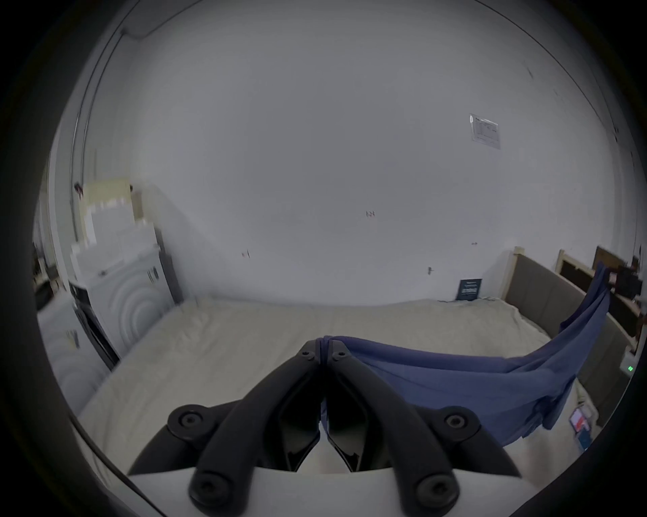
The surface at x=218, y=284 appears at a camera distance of 107 centimeters.
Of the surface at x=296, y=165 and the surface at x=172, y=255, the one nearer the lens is the surface at x=296, y=165.
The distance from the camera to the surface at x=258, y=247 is 96 centimeters.
